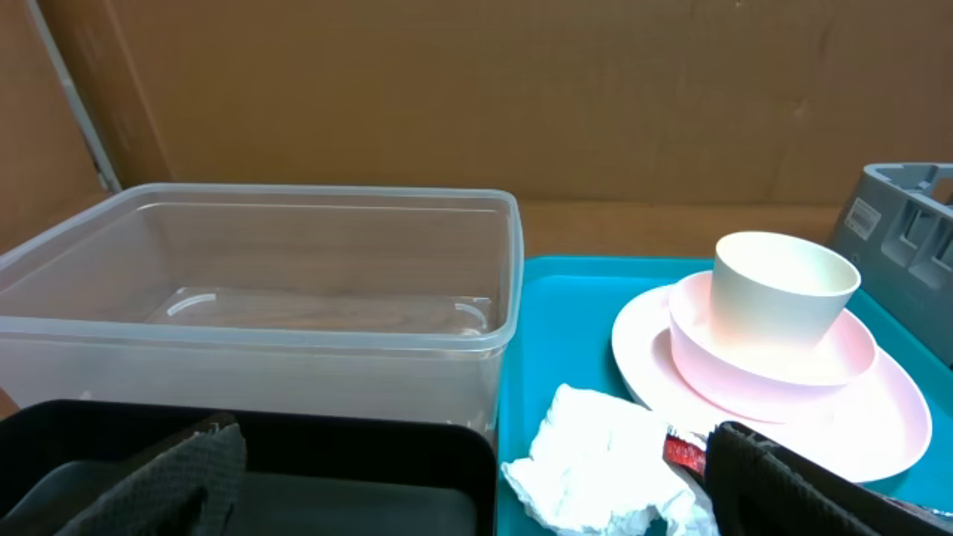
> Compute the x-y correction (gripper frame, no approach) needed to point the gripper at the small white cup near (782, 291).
To line the gripper up with the small white cup near (782, 291) in its own frame, it should move 169mm to the right and 55mm down.
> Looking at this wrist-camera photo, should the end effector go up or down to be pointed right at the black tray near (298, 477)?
In the camera picture, the jaws need to travel toward the black tray near (298, 477) by going down.
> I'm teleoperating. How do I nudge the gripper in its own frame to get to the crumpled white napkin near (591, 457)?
I can touch the crumpled white napkin near (591, 457) with my fingertips by moving 56mm to the right, 114mm down and 101mm forward.
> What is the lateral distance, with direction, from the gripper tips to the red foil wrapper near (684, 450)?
Measured sideways from the fingers, the position of the red foil wrapper near (684, 450) is 103mm to the right.
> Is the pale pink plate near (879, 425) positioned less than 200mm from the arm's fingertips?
no
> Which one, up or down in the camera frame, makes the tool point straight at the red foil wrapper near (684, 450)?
To point straight at the red foil wrapper near (684, 450), the robot's hand shifts in its camera picture down.
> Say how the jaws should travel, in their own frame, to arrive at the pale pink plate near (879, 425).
The fingertips will meet the pale pink plate near (879, 425) after a gripper-frame move of 239mm to the right, 136mm down and 145mm forward.
